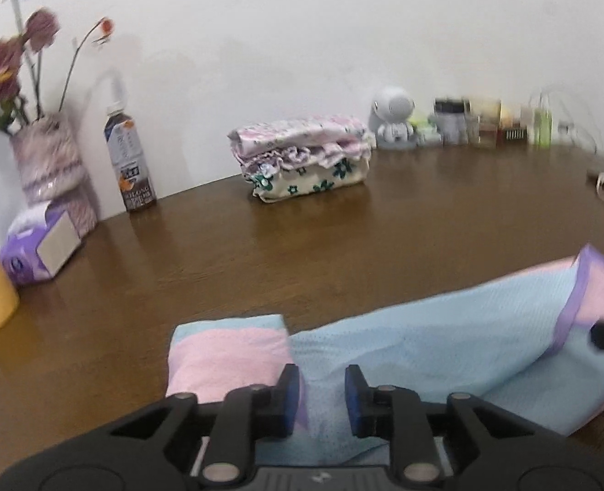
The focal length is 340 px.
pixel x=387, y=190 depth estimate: 18.2 inches
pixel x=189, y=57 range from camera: 22.2 inches
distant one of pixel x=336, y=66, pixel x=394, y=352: Pixel x=336, y=66
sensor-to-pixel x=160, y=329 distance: 10.4 inches
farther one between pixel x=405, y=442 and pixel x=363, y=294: Pixel x=363, y=294
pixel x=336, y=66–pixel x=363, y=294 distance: 22.1 inches
